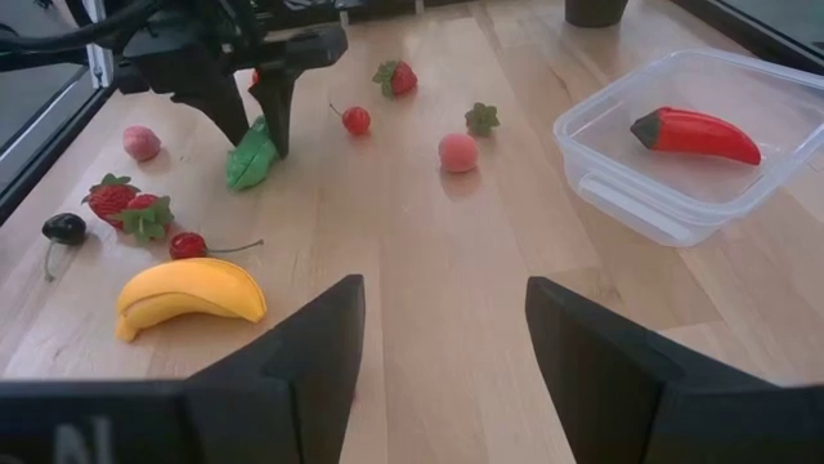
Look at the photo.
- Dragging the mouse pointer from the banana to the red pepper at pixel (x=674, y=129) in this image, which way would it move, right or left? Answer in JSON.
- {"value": "right"}
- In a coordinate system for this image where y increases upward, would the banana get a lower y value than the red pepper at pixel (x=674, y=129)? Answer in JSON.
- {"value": "yes"}
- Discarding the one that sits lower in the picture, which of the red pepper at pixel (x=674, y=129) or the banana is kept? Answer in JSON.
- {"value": "the red pepper"}
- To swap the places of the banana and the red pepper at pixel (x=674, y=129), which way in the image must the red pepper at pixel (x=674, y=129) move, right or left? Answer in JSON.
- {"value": "left"}
